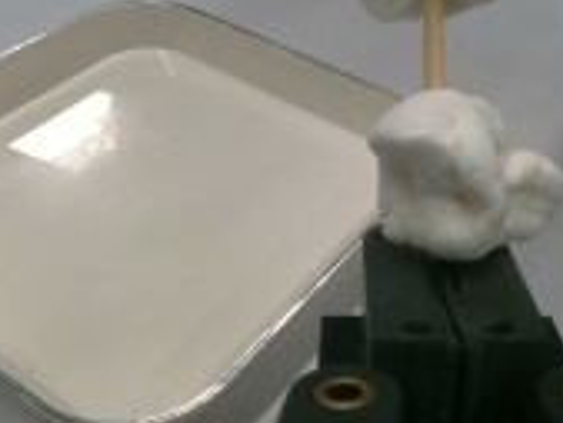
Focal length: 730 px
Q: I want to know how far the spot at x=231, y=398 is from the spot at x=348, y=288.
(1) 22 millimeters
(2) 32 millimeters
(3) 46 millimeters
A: (3)
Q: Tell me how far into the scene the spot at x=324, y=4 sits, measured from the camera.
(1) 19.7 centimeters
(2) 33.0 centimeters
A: (2)
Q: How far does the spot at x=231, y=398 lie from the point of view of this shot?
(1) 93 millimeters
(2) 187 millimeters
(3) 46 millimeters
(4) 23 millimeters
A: (2)
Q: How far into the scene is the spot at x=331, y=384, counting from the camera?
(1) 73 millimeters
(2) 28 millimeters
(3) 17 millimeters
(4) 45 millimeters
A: (1)
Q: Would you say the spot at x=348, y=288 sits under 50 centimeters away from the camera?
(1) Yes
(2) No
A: (1)
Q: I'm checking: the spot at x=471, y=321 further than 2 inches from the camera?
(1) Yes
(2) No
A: (1)
